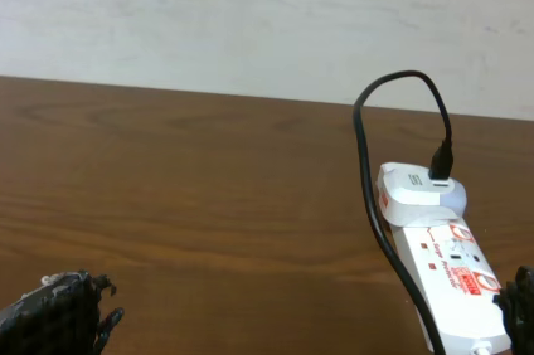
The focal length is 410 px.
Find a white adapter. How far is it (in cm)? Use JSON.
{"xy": [422, 202], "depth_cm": 34.0}
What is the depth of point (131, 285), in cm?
30.2
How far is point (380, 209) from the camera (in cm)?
40.5
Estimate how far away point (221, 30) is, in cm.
57.3
